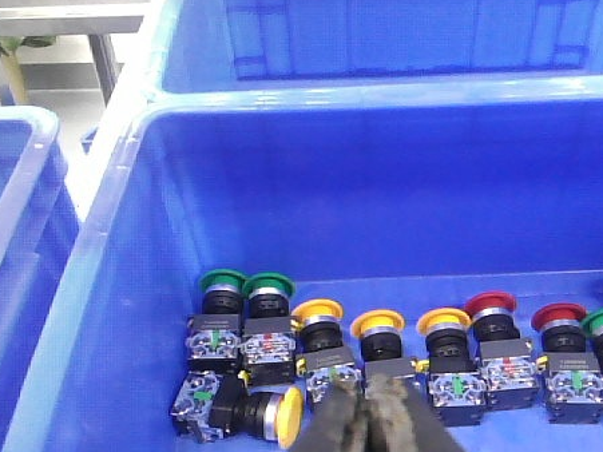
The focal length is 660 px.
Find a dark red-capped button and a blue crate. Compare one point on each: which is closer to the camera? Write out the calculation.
Dark red-capped button: at (556, 310), depth ≈ 45.7 cm
Blue crate: at (7, 222), depth ≈ 33.5 cm
Compare the depths: 33.5 < 45.7
Answer: blue crate
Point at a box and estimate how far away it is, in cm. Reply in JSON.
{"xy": [226, 36], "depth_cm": 65.2}
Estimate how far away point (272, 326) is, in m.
0.448
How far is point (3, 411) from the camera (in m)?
0.301
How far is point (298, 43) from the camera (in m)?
0.671
